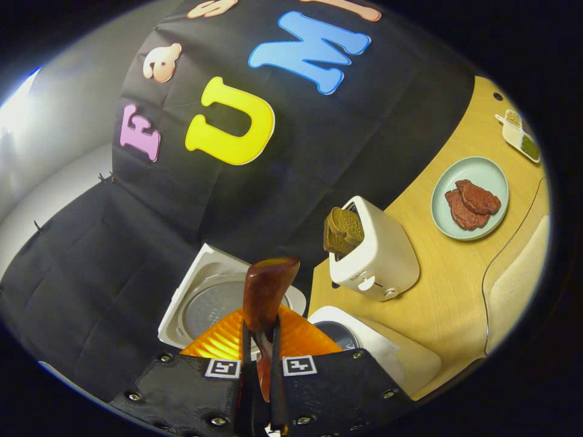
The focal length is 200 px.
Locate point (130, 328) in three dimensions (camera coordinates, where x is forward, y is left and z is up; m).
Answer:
(0.548, 0.743, -0.618)

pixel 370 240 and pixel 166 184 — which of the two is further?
pixel 166 184

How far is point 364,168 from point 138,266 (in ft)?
4.045

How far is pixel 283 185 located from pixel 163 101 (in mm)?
686

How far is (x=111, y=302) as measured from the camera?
1.863ft

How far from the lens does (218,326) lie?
0.094m

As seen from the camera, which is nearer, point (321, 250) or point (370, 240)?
point (370, 240)

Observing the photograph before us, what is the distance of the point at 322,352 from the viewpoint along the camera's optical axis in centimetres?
7.3

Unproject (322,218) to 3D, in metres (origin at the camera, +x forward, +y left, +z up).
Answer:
(0.765, -0.122, 0.001)

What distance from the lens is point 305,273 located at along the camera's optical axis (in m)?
0.984

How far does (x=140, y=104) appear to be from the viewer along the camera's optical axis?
0.565 metres

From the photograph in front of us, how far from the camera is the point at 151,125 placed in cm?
64.0

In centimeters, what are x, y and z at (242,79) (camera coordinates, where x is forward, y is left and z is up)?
(46.9, 13.1, 52.0)

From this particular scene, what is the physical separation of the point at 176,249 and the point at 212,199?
0.536m

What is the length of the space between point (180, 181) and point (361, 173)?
78.1 cm

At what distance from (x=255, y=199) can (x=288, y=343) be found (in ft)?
2.372

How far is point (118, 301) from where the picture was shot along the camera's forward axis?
60.2cm

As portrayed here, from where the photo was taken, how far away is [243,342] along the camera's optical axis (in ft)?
0.264

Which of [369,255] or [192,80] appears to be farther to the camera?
[192,80]

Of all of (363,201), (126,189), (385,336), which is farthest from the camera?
(126,189)

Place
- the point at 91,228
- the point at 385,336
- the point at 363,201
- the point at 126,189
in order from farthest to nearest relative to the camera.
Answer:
1. the point at 126,189
2. the point at 91,228
3. the point at 363,201
4. the point at 385,336

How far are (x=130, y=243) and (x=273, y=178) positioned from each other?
0.988 meters

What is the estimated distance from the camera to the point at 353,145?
56.0 cm
